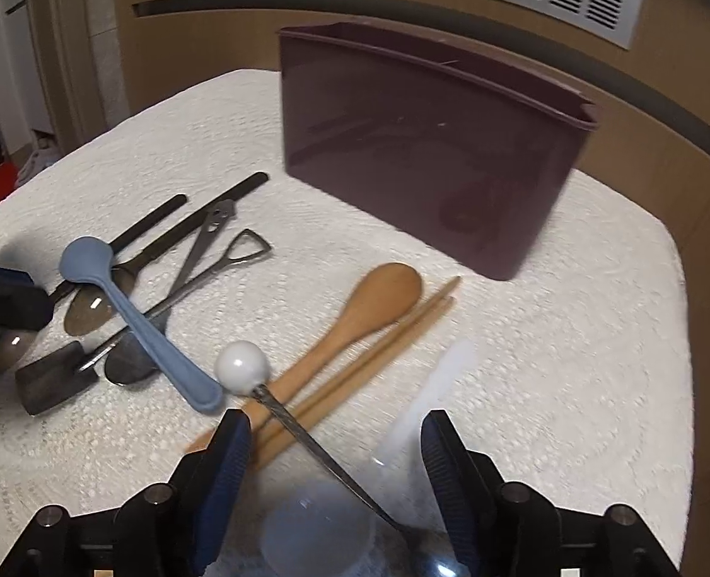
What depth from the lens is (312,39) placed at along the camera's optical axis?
18.2cm

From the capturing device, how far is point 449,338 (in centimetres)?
18.2

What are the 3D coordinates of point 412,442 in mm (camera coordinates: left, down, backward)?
(-23, 60, -144)

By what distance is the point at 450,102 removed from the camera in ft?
0.538

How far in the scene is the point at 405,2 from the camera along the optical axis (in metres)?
0.333

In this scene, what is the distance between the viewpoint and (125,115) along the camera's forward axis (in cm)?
63.8

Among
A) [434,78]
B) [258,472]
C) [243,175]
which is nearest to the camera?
[258,472]

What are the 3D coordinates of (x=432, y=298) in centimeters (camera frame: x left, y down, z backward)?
(-3.9, 0.5, -19.2)

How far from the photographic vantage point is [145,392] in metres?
0.144

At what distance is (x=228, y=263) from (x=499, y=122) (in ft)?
0.494

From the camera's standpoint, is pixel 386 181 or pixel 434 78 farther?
pixel 386 181

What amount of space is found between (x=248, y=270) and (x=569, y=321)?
0.591 feet

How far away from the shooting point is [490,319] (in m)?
0.192

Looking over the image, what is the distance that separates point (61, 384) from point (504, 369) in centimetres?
20.7

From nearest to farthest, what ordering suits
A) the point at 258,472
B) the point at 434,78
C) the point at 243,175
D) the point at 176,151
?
the point at 258,472
the point at 434,78
the point at 243,175
the point at 176,151

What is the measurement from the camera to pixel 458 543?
76mm

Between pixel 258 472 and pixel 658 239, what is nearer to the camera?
pixel 258 472

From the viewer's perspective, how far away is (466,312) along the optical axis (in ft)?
0.635

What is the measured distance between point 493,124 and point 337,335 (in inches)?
4.73

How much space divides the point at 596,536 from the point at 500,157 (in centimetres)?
15.7

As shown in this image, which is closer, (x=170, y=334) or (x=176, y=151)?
(x=170, y=334)

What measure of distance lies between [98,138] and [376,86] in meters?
0.295

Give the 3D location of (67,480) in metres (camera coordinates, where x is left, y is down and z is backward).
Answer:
(0.116, 0.076, -0.110)
